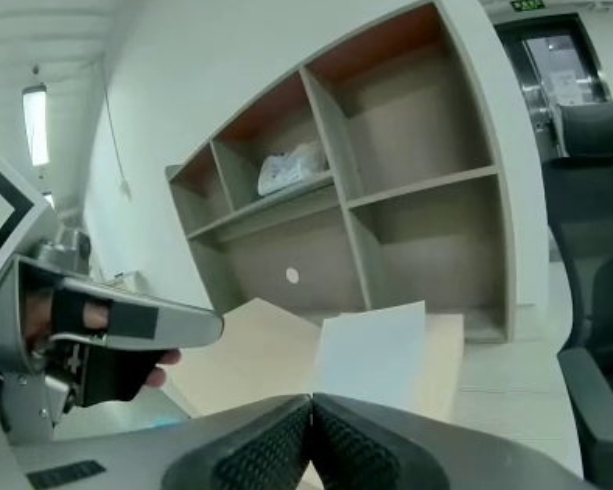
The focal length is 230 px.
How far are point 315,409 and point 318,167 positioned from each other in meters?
0.46

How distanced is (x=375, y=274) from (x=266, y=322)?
0.924 feet

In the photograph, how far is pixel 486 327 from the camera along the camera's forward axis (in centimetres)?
35.3

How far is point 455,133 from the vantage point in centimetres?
38.8

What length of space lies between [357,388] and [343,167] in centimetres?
37.6

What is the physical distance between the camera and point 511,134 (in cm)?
33.4

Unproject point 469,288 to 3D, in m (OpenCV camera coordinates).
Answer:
(0.349, 0.085, 0.436)

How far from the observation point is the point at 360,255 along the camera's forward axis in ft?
1.42

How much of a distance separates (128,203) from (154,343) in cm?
188.4

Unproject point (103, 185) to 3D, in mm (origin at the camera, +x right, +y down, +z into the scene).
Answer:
(-1933, -628, 1861)

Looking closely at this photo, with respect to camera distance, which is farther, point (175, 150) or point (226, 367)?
point (175, 150)

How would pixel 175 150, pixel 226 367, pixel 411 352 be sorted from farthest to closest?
pixel 175 150 → pixel 226 367 → pixel 411 352

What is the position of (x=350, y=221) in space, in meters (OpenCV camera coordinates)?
(0.080, -0.043, 0.422)

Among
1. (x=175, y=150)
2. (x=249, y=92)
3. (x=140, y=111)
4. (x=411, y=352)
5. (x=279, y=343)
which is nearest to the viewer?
(x=411, y=352)

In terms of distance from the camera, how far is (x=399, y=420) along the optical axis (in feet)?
0.21

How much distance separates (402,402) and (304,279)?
506mm

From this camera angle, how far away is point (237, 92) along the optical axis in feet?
2.19

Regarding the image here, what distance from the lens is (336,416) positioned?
76 mm

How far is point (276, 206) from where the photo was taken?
2.185 ft

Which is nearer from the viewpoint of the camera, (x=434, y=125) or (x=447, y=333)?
(x=447, y=333)

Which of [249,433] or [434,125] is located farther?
[434,125]

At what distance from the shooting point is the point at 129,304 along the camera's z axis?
106 mm
